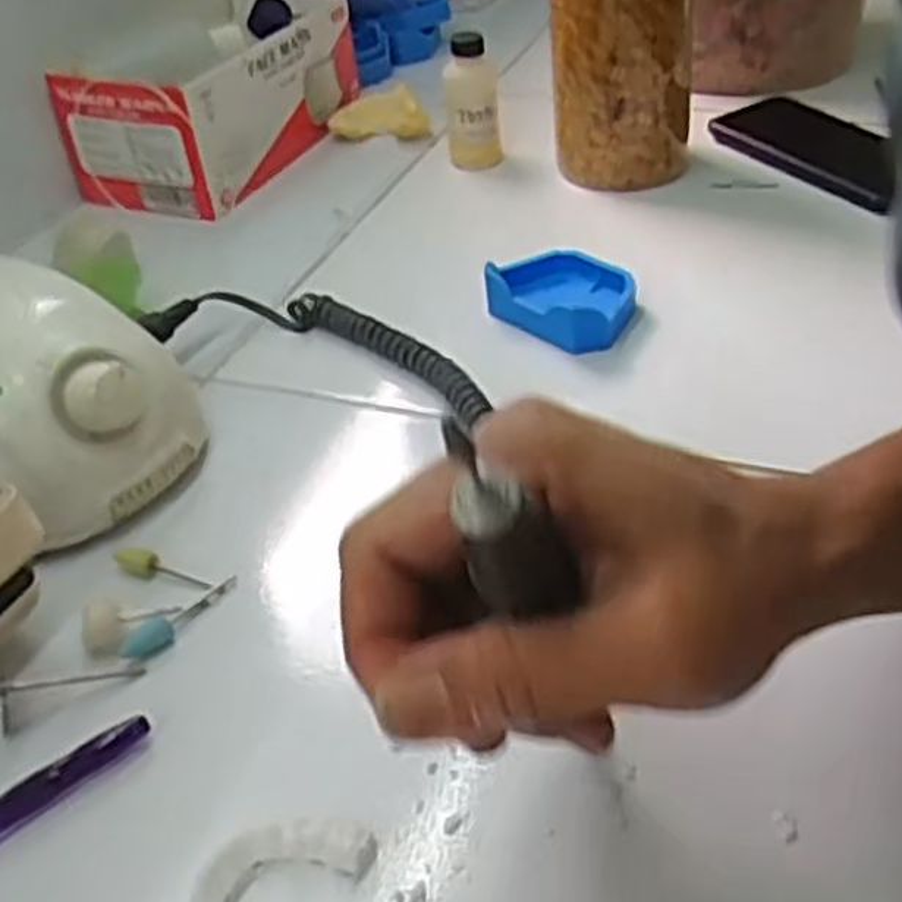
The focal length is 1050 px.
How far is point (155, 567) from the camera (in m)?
0.412
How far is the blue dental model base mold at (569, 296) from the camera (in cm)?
56.5
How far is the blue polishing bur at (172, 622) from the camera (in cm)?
40.0
